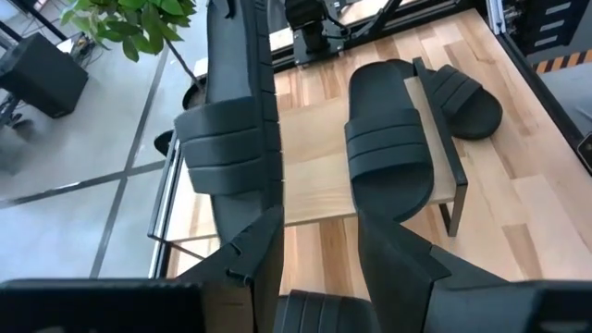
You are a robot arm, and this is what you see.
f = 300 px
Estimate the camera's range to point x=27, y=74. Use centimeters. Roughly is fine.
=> 264
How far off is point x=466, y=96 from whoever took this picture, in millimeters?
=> 508
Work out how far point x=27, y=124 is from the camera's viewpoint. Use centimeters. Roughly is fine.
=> 319
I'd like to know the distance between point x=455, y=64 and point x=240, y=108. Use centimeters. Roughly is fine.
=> 56
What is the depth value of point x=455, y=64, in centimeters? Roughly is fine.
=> 61
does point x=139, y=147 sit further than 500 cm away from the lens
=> no
